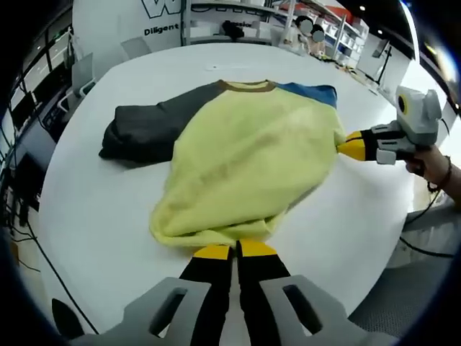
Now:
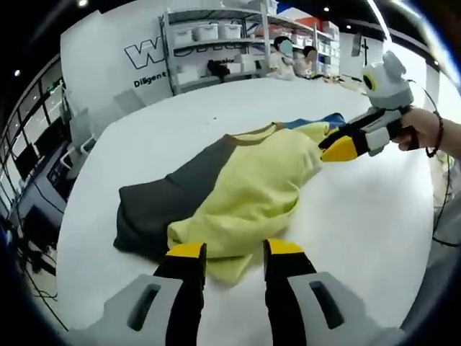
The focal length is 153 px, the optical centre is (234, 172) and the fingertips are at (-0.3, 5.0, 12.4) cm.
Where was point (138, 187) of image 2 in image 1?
[132, 108]
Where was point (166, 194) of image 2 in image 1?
[154, 115]
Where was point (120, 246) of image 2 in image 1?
[105, 155]
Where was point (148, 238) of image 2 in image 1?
[129, 145]
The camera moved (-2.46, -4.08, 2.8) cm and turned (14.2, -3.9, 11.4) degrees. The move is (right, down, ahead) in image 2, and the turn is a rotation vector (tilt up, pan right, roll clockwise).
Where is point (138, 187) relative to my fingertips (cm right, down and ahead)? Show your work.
In image 1: (132, 108)
Lens distortion: too large to triangulate
Estimated depth ≈ 18.5 cm
Right of the camera ≈ -13.4 cm
Down from the camera ≈ 2.1 cm
From the fingertips = (right, down, depth) − fingertips = (-13.4, 2.1, 18.5) − (-0.3, 5.0, 12.4) = (-13.1, -2.9, 6.1) cm
Is that point where the fingertips would close? no
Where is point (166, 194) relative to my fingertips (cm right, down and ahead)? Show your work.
In image 1: (154, 115)
Lens distortion: too large to triangulate
Estimated depth ≈ 19.6 cm
Right of the camera ≈ -9.3 cm
Down from the camera ≈ 3.0 cm
From the fingertips = (right, down, depth) − fingertips = (-9.3, 3.0, 19.6) − (-0.3, 5.0, 12.4) = (-9.0, -2.0, 7.2) cm
Is that point where the fingertips would close? no
